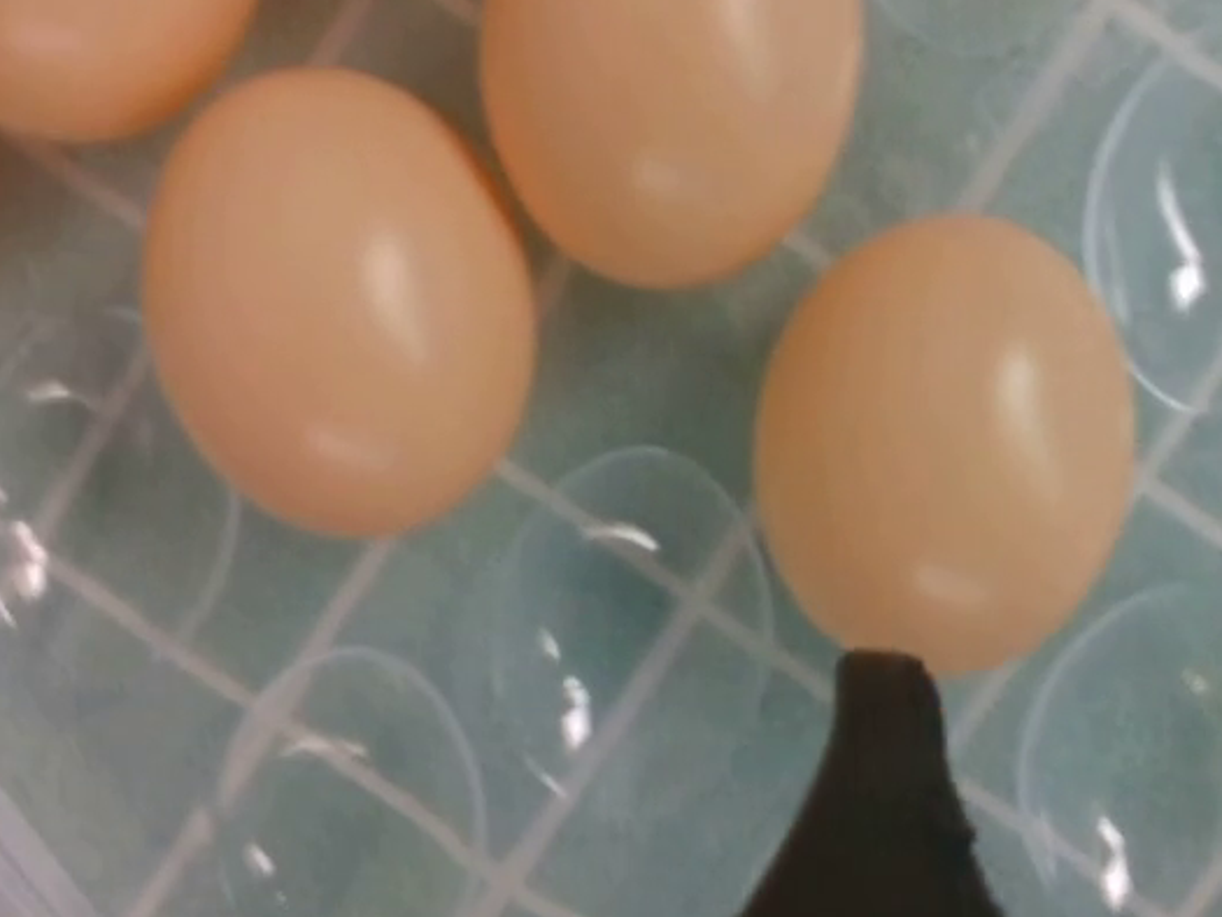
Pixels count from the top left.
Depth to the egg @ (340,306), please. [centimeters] The depth is 16.1 centimeters.
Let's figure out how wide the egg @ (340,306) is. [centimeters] The egg @ (340,306): about 4.4 centimeters.
